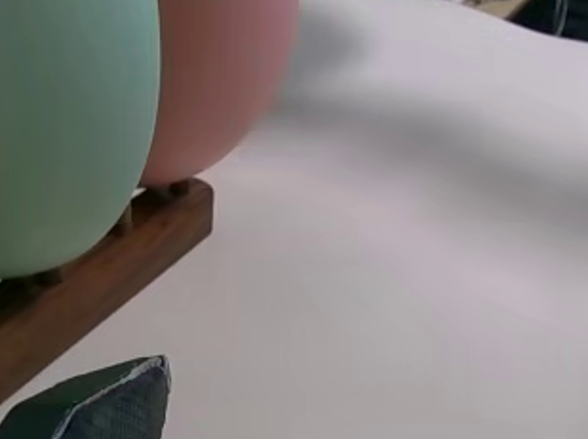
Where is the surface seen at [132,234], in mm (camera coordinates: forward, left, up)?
(277, 57, -6)

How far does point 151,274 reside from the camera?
281 mm

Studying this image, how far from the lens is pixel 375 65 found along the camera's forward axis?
51.1 cm

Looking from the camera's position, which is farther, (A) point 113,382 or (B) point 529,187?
(B) point 529,187

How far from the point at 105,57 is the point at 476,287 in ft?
0.606

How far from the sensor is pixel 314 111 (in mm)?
436

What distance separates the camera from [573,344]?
0.277 m

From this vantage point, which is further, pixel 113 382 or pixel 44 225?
pixel 44 225

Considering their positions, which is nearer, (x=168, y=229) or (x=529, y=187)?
(x=168, y=229)

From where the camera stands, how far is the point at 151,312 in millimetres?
268

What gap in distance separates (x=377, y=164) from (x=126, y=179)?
0.685ft

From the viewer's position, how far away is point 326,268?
0.302 metres

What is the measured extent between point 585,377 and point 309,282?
0.358 feet

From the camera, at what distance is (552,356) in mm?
270

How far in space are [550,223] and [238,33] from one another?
0.194m

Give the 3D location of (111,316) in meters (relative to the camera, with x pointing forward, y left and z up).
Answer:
(0.264, 0.063, -0.034)

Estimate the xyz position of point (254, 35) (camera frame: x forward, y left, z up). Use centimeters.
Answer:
(24.1, 1.2, 5.6)

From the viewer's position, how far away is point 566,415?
0.793 ft

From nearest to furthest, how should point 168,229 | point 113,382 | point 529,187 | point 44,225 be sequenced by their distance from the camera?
1. point 113,382
2. point 44,225
3. point 168,229
4. point 529,187

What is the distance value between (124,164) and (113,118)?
0.049 ft

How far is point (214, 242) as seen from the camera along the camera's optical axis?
0.310 m

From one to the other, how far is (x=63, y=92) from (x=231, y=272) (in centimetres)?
13.0

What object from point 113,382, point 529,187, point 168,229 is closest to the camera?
point 113,382
